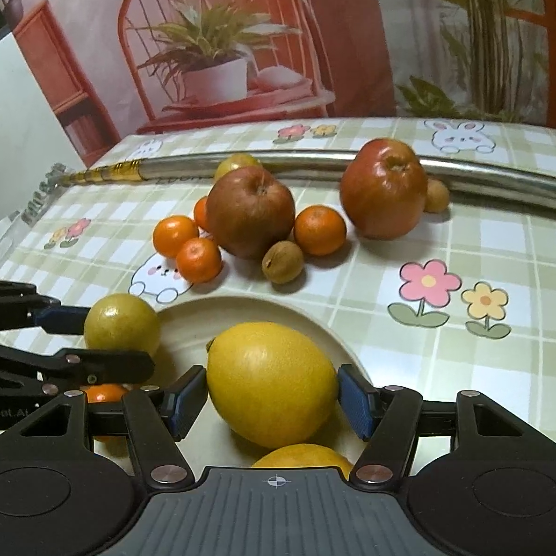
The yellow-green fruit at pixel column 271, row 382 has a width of 5.4 cm.
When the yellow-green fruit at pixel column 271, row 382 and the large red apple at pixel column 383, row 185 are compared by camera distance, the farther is the large red apple.
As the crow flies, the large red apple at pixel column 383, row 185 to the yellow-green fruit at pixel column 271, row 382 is 15.2 cm.
